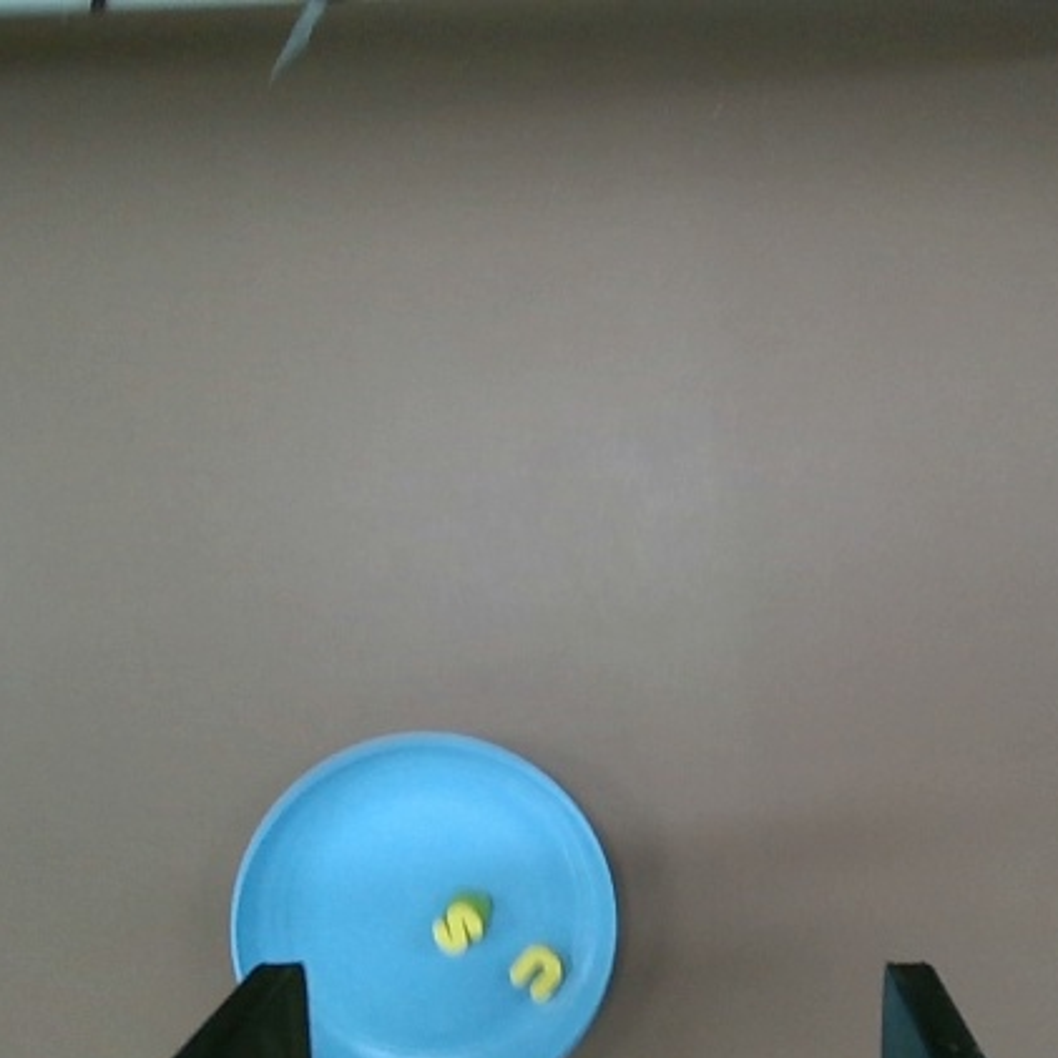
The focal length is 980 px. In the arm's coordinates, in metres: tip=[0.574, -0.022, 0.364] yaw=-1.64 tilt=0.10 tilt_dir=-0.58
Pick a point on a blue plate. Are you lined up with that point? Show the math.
Blue plate: pixel (405, 823)
Where the gripper would land: (610, 729)
Gap right in the image ≈ -0.111 m
Gap up in the image ≈ -0.047 m
Image right, in the arm's axes = (cos(yaw), sin(yaw)) = (cos(-1.64), sin(-1.64)) = (-0.069, -0.998)
Image up, in the arm's axes = (-sin(yaw), cos(yaw)) = (0.998, -0.069)
Move = gap right * image right + gap up * image up = -0.111 * (-0.069, -0.998) + (-0.047) * (0.998, -0.069) = (-0.039, 0.114) m
New position = tip + move = (0.574, -0.022) + (-0.039, 0.114) = (0.535, 0.092) m
Length of the move = sqrt((-0.039)^2 + 0.114^2) = 0.120 m
Lined up (within 0.02 m)? 0.120 >= 0.02, so no
